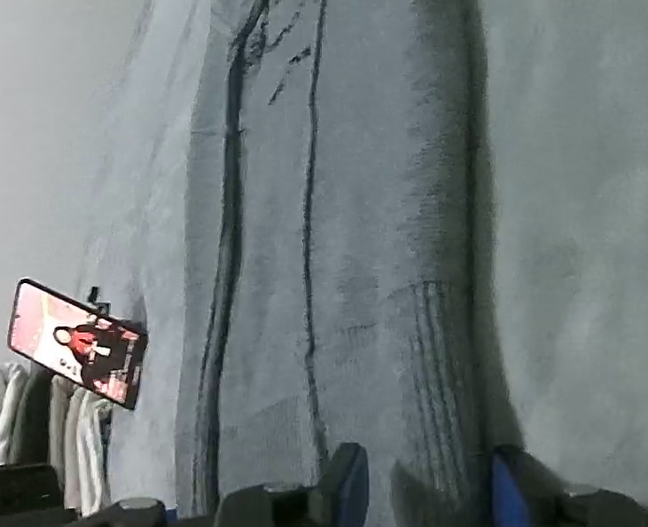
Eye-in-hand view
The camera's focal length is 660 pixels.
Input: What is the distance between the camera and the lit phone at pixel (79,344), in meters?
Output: 0.583 m
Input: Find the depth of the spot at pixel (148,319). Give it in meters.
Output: 0.581 m
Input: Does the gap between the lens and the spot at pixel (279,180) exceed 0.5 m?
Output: no
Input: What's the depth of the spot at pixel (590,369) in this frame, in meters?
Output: 0.137 m
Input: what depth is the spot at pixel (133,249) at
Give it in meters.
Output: 0.731 m
